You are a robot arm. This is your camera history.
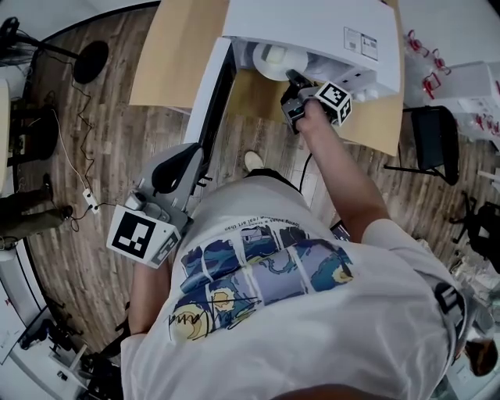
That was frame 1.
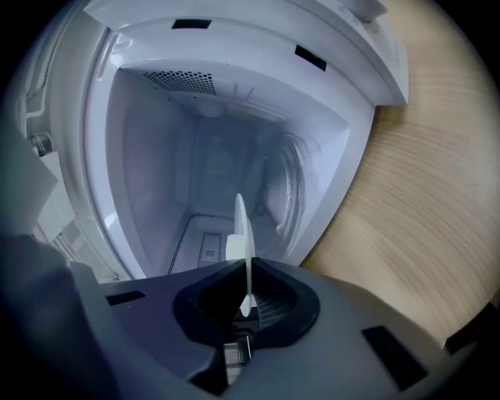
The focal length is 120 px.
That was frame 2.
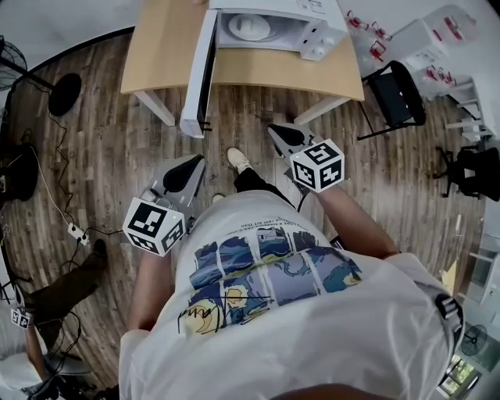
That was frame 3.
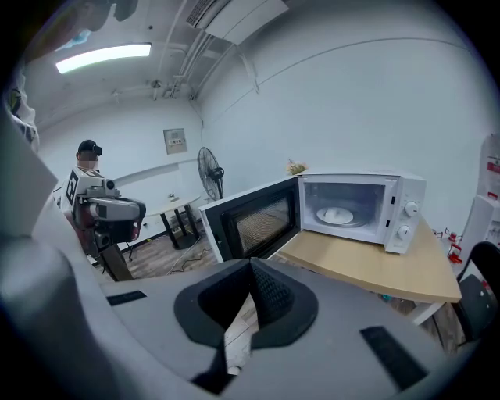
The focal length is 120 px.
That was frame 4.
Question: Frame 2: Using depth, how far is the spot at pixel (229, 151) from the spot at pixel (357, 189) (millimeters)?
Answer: 298 mm or so.

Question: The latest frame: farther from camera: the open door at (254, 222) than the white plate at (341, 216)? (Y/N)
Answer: N

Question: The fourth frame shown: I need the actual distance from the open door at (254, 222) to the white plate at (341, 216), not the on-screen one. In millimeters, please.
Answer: About 361 mm.

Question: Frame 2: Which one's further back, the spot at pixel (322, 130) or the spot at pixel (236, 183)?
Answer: My answer is the spot at pixel (236, 183).

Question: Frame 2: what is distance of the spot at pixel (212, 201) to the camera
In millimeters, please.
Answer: It's 364 mm away.

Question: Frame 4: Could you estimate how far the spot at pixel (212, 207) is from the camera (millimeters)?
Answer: Around 236 mm.

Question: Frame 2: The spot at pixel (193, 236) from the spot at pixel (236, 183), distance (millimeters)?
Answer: About 197 mm.

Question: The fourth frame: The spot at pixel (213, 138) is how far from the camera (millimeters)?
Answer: 2284 mm, roughly.

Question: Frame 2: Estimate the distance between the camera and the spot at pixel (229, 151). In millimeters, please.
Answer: 308 mm or so.

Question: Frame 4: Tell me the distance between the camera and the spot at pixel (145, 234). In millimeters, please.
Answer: I'd estimate 1894 mm.

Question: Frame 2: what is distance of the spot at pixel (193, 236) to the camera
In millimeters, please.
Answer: Roughly 290 mm from the viewpoint.

